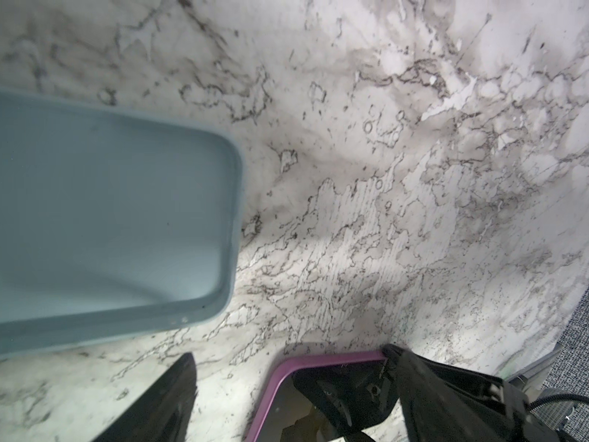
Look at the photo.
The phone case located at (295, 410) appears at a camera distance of 6 inches.
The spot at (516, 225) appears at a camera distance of 9 inches.
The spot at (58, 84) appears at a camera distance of 3 inches.
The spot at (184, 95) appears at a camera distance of 3 inches.
